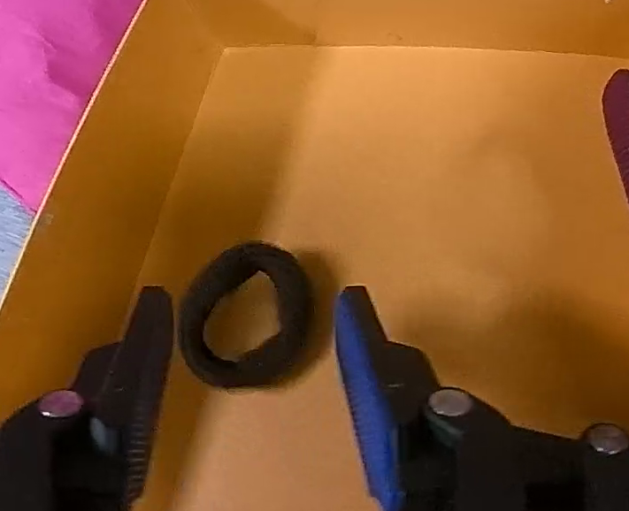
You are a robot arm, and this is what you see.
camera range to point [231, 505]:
159 mm
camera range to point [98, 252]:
178 mm
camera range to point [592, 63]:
193 mm
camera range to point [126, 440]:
77 mm
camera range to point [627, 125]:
89 mm
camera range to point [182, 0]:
201 mm
